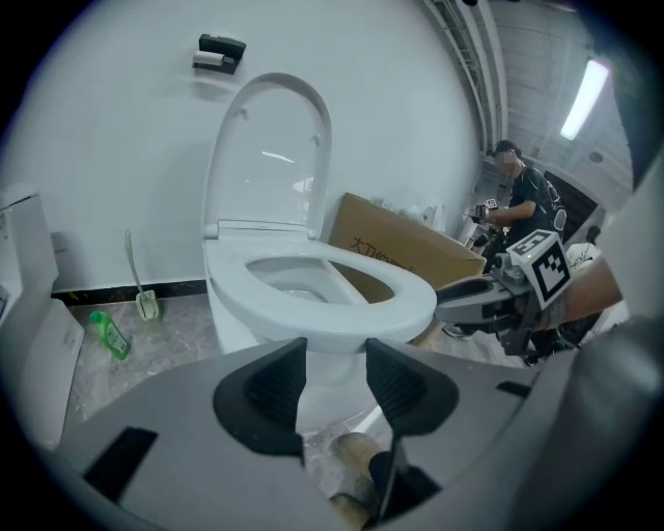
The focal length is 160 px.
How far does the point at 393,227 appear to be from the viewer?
2.211 ft

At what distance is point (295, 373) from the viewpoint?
77 millimetres

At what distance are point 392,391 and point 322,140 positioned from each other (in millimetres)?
654

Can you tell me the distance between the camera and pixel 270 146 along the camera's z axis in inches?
15.38

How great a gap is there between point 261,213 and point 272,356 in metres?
0.491

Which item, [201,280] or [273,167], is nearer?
[273,167]

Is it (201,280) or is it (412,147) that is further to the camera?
(412,147)

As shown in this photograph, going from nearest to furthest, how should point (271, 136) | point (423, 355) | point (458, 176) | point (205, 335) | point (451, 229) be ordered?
1. point (423, 355)
2. point (271, 136)
3. point (205, 335)
4. point (458, 176)
5. point (451, 229)

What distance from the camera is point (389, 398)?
0.064 meters

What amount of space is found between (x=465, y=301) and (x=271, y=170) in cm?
55.7

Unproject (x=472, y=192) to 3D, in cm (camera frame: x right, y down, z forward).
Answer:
(340.7, -178.9, 289.8)

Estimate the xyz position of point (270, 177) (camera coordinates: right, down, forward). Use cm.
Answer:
(-19.8, -27.2, 43.3)

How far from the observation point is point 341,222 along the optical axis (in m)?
0.932

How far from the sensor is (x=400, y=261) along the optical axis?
26.00 inches

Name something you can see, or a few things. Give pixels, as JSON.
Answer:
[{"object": "small black fitting", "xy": [220, 52]}, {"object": "wall", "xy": [125, 136]}, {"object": "toilet", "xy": [255, 317]}]

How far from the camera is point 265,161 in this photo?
0.401 meters

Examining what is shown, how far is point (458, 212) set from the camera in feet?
9.091

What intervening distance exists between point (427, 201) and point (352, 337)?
207.4 centimetres
